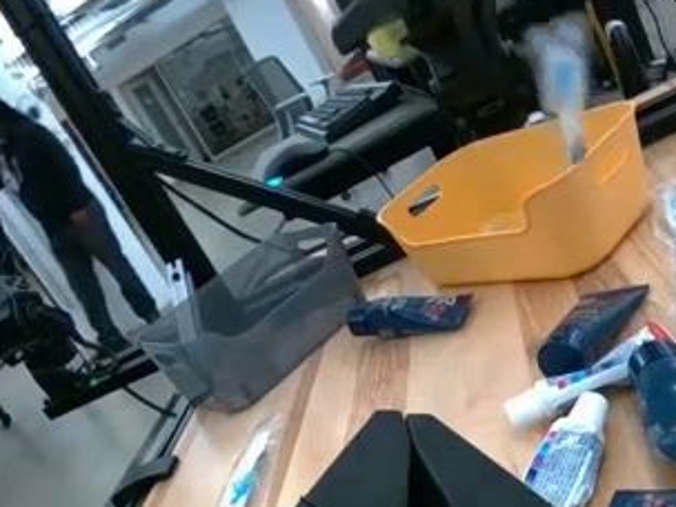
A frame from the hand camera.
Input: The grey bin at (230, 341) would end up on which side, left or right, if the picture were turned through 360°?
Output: Left.
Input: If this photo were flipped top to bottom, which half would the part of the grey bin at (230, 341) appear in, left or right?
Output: Left.
